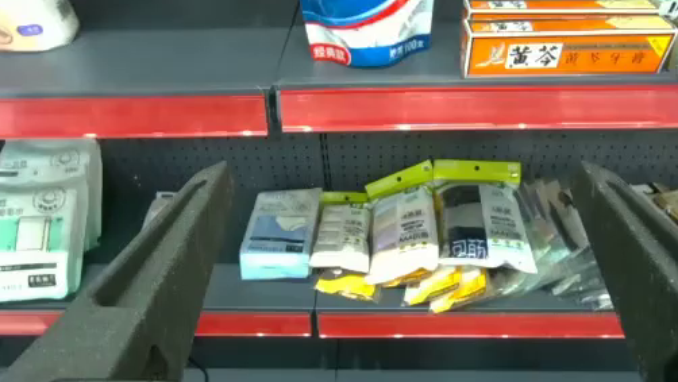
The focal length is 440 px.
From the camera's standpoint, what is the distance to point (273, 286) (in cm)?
77.2

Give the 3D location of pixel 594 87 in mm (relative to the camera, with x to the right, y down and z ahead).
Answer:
(240, -97, 399)

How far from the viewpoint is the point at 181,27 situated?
568 millimetres

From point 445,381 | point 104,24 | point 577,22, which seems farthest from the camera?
point 445,381

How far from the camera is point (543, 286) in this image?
70.0 centimetres

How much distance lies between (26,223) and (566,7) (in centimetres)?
90.1

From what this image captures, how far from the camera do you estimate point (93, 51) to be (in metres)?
0.53

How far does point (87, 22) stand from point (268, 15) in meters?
0.24

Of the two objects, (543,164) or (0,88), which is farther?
(543,164)

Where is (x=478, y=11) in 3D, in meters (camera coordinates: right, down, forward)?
(0.139, -0.178, 0.431)

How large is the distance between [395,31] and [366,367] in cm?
83.5

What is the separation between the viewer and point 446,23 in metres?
0.53

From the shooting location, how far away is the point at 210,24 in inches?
22.45

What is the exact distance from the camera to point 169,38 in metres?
0.54

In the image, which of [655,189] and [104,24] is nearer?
[104,24]

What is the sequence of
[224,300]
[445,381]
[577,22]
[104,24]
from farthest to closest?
[445,381] → [224,300] → [104,24] → [577,22]

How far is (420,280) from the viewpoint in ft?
2.34

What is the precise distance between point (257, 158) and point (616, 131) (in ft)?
2.30

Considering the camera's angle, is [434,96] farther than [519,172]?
No

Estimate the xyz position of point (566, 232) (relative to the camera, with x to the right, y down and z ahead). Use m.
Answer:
(0.392, 0.073, 0.737)

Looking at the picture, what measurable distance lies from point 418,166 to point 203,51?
18.57 inches

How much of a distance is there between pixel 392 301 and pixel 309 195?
0.28m

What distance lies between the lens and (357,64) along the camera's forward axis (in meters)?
0.44
